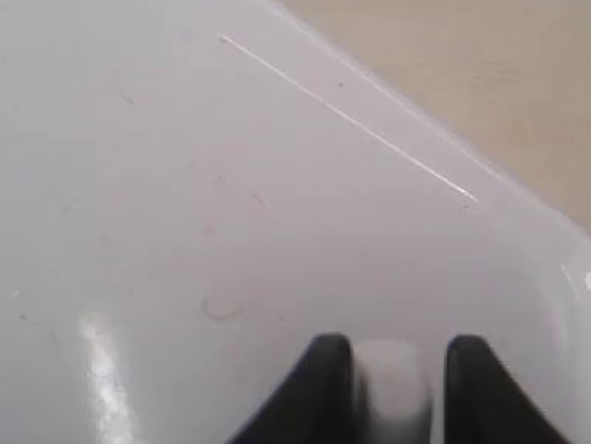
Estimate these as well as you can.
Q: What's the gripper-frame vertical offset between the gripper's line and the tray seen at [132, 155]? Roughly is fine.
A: up: 1 centimetre
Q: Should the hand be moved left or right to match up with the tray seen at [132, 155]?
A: left
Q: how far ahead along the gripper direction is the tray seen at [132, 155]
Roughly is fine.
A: 9 centimetres
